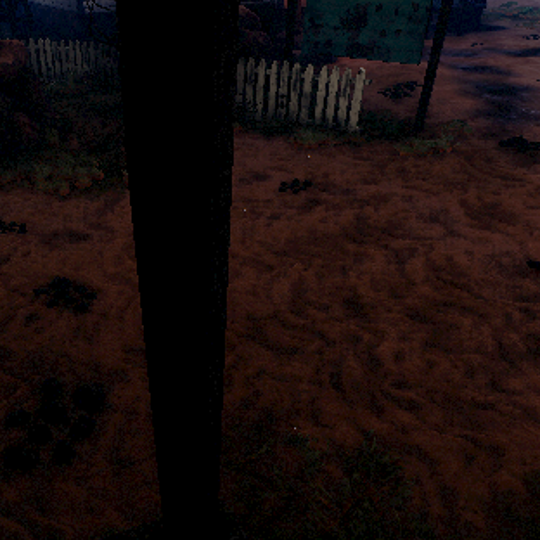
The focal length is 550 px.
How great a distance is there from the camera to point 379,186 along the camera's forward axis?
8.24 metres

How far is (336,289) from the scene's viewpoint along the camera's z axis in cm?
552

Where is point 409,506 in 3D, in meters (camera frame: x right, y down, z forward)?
(0.79, 1.36, 3.19)

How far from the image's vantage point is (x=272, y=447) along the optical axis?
3.54 metres

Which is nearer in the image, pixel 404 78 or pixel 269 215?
pixel 269 215

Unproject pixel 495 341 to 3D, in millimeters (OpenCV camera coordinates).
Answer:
(1775, 620, 4859)

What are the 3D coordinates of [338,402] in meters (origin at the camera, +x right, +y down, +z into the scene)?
(0.48, 0.95, 4.00)

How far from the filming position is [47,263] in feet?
18.5

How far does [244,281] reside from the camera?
18.3 ft

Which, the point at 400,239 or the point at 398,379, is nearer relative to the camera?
the point at 398,379

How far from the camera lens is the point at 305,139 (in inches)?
380

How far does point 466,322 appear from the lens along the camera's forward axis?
16.6 ft

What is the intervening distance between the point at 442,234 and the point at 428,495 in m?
3.95

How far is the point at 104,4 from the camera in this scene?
71.8 ft

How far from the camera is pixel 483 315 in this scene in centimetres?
524

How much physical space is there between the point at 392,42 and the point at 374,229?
511 centimetres

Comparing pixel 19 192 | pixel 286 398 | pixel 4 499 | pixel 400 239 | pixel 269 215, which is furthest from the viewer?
pixel 19 192

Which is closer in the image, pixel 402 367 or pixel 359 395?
pixel 359 395

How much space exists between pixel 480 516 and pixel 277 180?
584cm

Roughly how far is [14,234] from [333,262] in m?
3.66

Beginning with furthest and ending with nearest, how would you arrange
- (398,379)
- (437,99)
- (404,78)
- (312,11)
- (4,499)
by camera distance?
(404,78) → (437,99) → (312,11) → (398,379) → (4,499)

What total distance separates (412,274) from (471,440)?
232cm

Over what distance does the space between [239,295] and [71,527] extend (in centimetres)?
290
